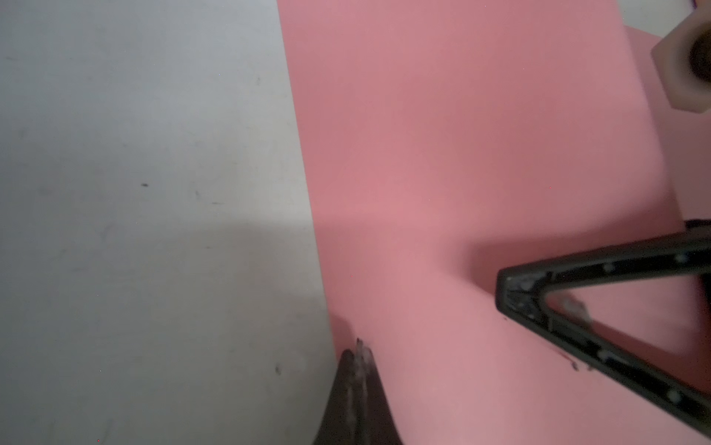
The distance from the camera to the surface at (544, 80) is 126 millimetres.
The camera is separated from the surface at (404, 326) by 99 millimetres.
Between the surface at (418, 283) and the surface at (384, 419), the object deeper in the scene is the surface at (418, 283).
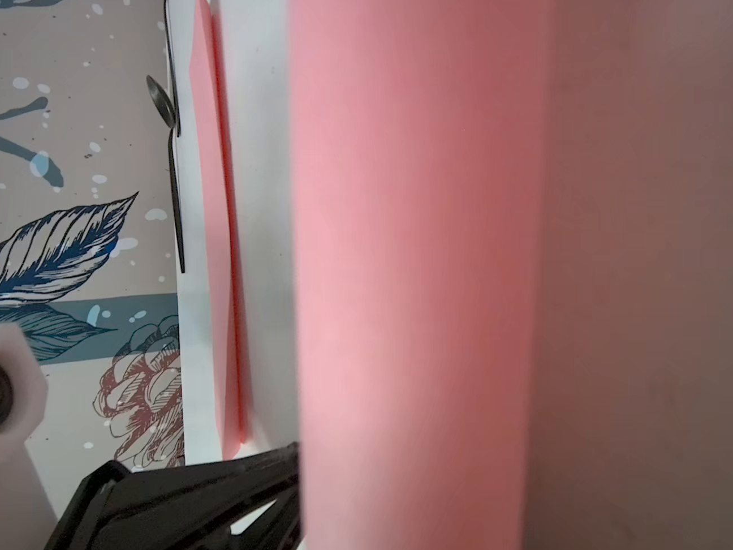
The distance from the camera to the surface at (176, 535) is 117 millimetres.
The camera is separated from the surface at (69, 164) by 533 millimetres.
Between the surface at (716, 485) and the surface at (124, 511), the object deeper in the scene is the surface at (124, 511).
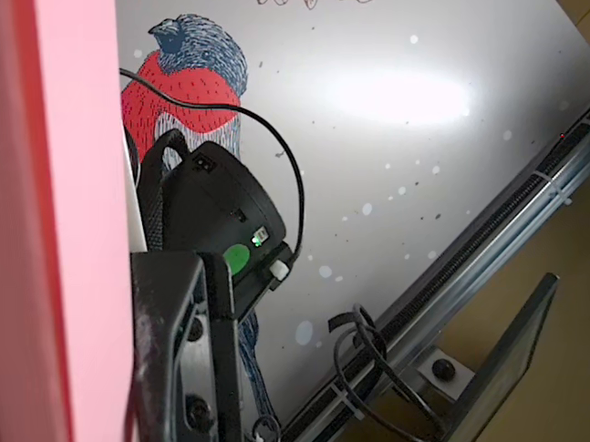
The distance from the camera to the surface at (80, 353) is 91 millimetres.
The camera is separated from the surface at (420, 278) by 802 millimetres.
Between the surface at (569, 185) and the surface at (258, 128), the object deeper in the scene is the surface at (569, 185).
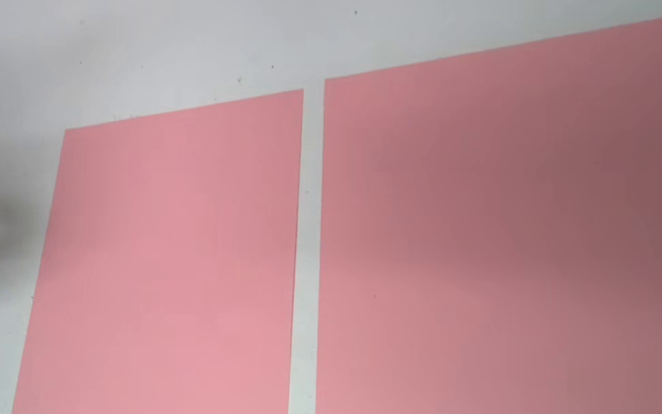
The distance from the camera to the surface at (189, 119) is 323 millimetres.
The camera is separated from the surface at (333, 50) by 313 millimetres.
